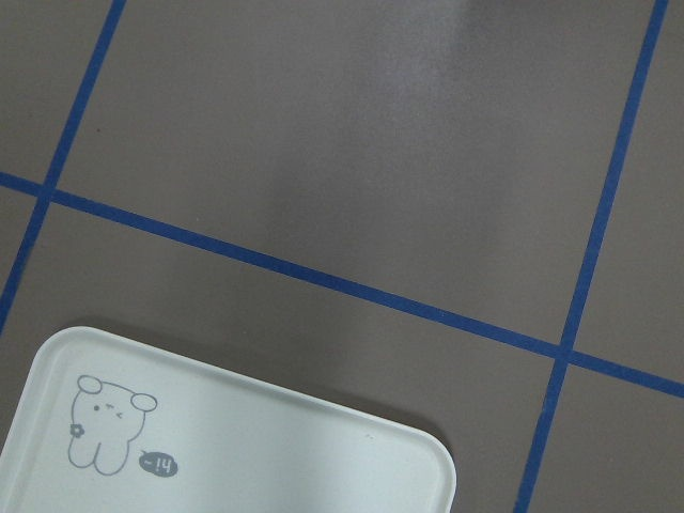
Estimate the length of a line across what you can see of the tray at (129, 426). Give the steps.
Real size: about 26.4 cm
Edge pixels: (14, 420), (384, 420)
Size in the image = 384 - 14 = 370 px
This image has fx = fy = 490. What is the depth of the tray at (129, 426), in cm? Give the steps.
Depth = focal length * real size / size in the image = 490 * 26.4 / 370 = 35.0 cm
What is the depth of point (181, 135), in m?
0.375
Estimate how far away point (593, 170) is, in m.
0.374
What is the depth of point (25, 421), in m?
0.351
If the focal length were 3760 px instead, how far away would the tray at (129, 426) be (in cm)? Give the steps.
Depth = focal length * real size / size in the image = 3760 * 26.4 / 370 = 268.3 cm
